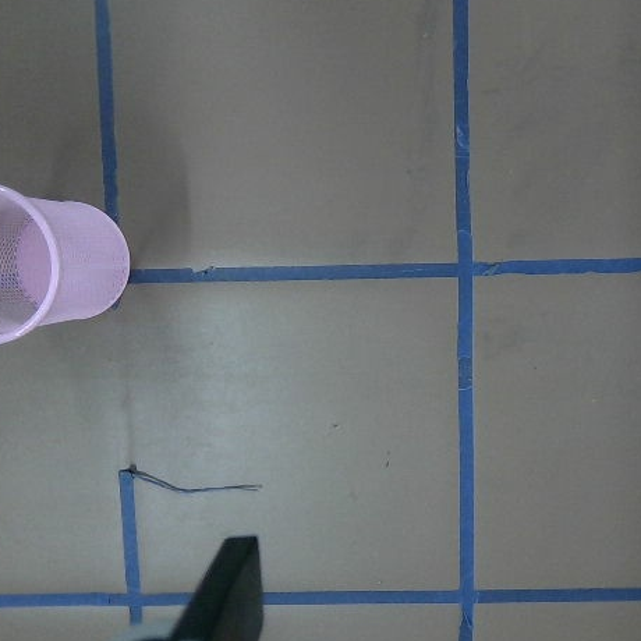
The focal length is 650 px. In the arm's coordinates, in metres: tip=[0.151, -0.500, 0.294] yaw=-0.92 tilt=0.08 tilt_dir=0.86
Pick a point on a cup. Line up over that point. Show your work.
Cup: pixel (27, 261)
Spot straight below the gripper: (431, 380)
Gap right in the image ~ -0.281 m
Gap up in the image ~ 0.092 m
Image right, in the arm's axes = (cos(yaw), sin(yaw)) = (cos(-0.92), sin(-0.92)) = (0.606, -0.796)
Image up, in the arm's axes = (-sin(yaw), cos(yaw)) = (0.796, 0.606)
Move = gap right * image right + gap up * image up = -0.281 * (0.606, -0.796) + 0.092 * (0.796, 0.606) = (-0.097, 0.279) m
Target = tip + move = (0.151, -0.500) + (-0.097, 0.279) = (0.054, -0.221) m
Distance to move = sqrt((-0.097)**2 + 0.279**2) = 0.295 m
Lined up before the move (within 0.02 m)? 0.295 >= 0.02, so no
